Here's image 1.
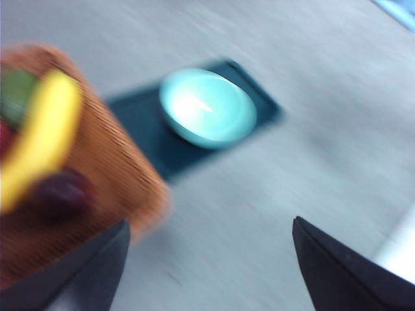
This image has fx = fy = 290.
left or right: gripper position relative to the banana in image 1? right
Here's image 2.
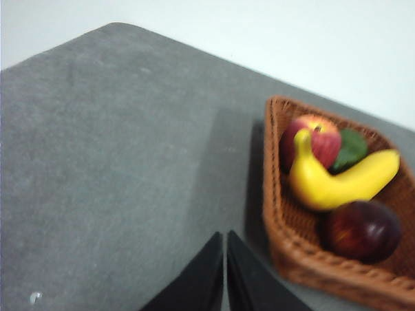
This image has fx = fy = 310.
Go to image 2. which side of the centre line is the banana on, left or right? right
